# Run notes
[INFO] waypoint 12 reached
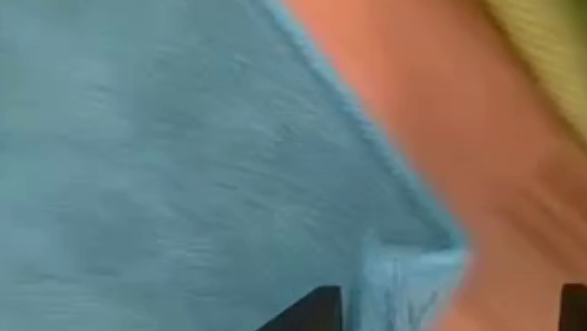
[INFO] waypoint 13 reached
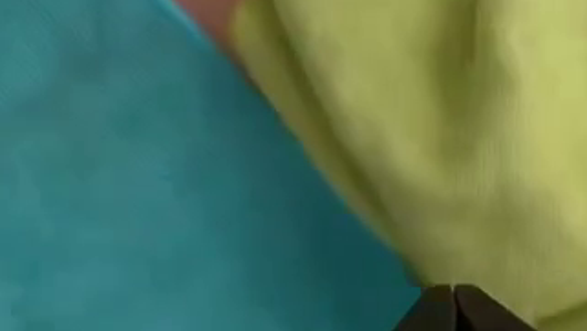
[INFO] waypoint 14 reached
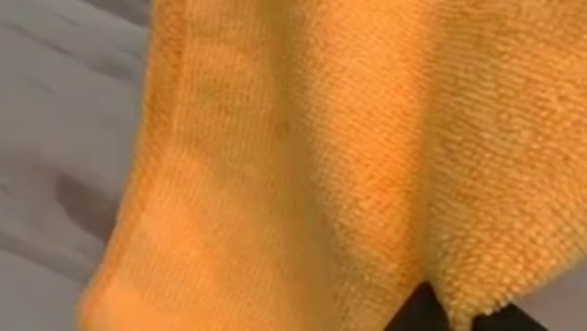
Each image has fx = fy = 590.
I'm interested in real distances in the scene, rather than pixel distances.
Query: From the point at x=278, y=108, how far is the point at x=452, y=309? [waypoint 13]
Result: The Euclidean distance from the point at x=278, y=108 to the point at x=452, y=309 measures 11.6 centimeters.
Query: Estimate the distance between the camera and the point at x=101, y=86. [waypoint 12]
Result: Looking through the camera, the point at x=101, y=86 is about 14.1 centimeters away.
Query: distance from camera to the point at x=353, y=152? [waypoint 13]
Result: The point at x=353, y=152 appears at a camera distance of 16.4 centimeters.
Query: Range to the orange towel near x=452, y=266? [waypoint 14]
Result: The estimated depth of the orange towel near x=452, y=266 from the camera is 9.7 centimeters.
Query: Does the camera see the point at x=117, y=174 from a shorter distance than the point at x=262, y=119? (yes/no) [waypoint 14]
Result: no
